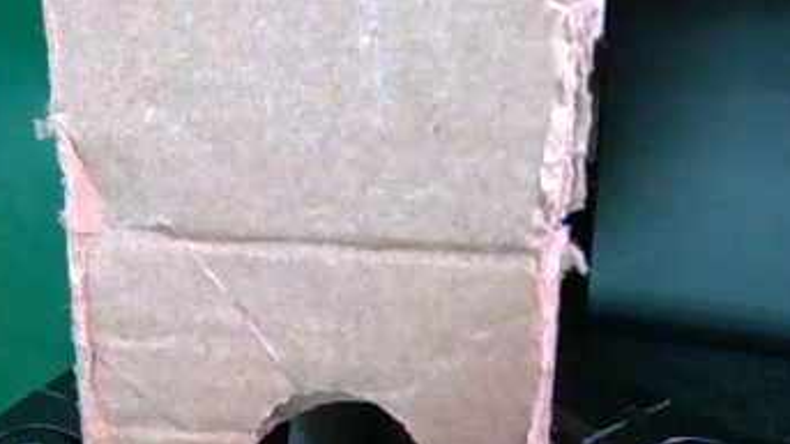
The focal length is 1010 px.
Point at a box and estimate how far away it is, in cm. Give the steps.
Pixel: (309, 81)
Opposite edges: (67, 251), (563, 251)
Apparent span = 563 - 67 = 496 px
Actual span ≈ 5.4 cm
Depth = focal length × actual span / apparent span = 1010 × 5.4 / 496 = 11.0 cm
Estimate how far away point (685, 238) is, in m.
0.384
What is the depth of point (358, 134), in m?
0.104
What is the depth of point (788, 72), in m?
0.347
